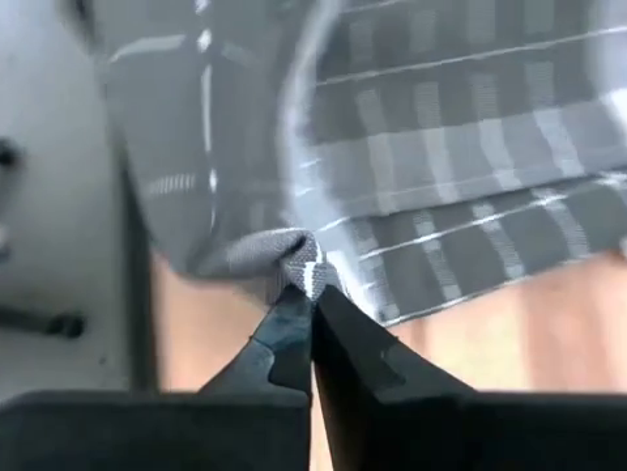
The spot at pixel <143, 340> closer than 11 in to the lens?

yes

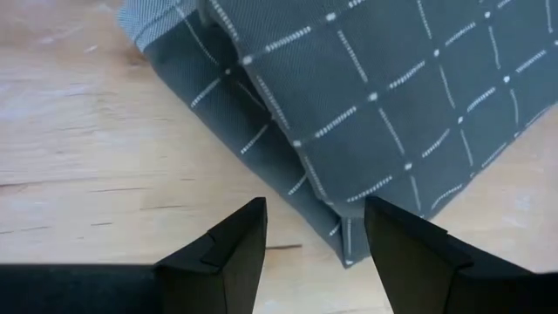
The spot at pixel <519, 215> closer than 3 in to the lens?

no

